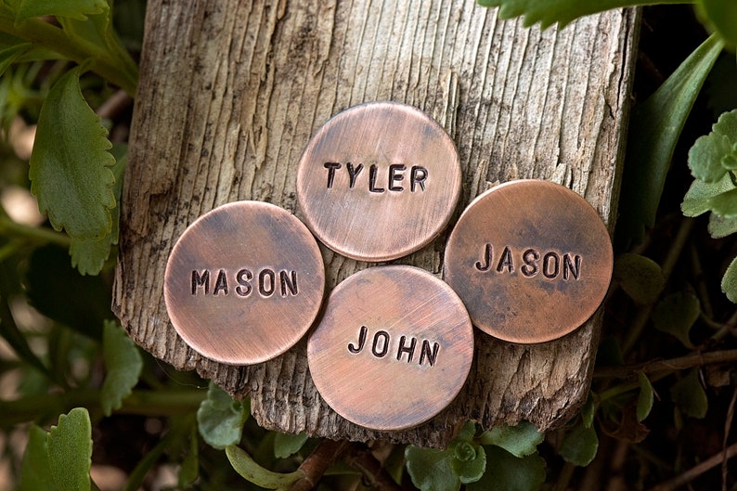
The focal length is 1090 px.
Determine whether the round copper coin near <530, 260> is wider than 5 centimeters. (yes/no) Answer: no
